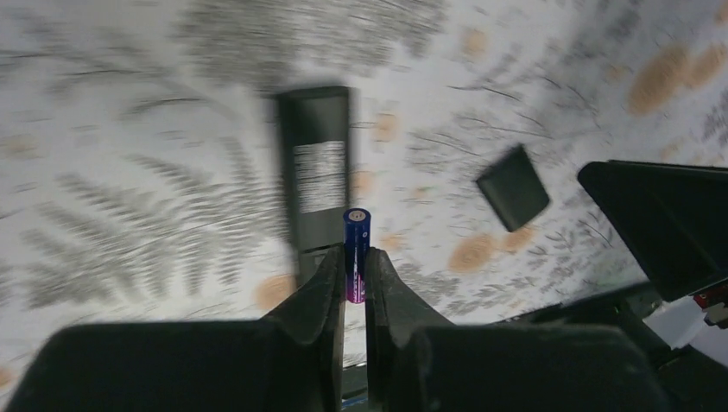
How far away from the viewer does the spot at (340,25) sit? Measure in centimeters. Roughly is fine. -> 17 cm
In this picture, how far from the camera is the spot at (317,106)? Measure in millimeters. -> 169 mm
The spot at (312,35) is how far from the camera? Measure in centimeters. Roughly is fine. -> 16 cm
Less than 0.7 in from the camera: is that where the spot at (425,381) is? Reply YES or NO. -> NO
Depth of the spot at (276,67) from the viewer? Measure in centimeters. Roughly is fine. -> 17 cm
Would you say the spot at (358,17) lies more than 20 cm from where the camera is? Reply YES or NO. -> NO
